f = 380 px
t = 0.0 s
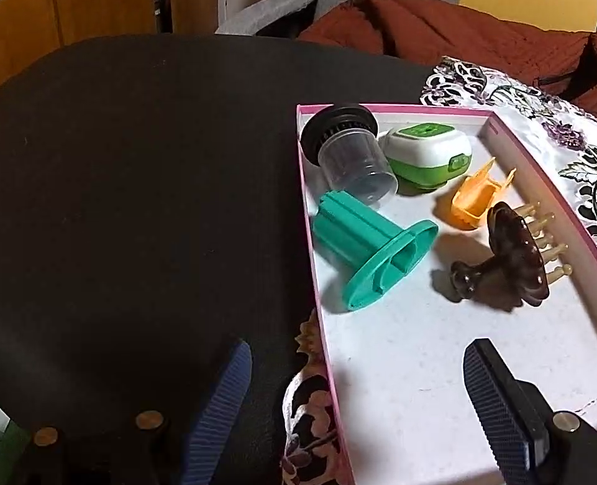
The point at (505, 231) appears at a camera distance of 7 in.
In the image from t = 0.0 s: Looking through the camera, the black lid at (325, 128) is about 10 in away.
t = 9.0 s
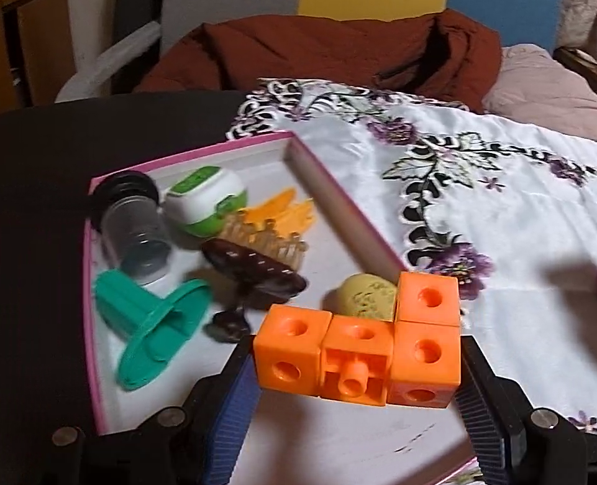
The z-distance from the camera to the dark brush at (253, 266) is 8 in.
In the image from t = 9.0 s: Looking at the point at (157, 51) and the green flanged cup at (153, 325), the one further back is the point at (157, 51).
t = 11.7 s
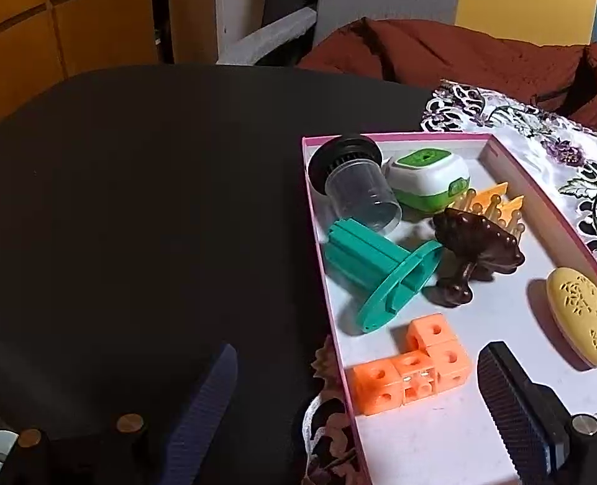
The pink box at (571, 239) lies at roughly 9 in from the camera.
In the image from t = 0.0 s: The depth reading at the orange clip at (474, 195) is 10 in.
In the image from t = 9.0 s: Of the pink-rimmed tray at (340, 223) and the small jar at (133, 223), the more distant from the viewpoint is the pink-rimmed tray.
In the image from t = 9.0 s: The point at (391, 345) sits 4 in from the camera.
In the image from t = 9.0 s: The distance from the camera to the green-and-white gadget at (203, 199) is 9 in.
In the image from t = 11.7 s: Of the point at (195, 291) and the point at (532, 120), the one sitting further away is the point at (532, 120).
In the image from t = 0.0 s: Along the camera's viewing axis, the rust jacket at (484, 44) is 25 in out.
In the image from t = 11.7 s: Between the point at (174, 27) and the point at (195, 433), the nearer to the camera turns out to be the point at (195, 433).
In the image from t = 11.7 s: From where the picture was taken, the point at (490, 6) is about 29 in away.
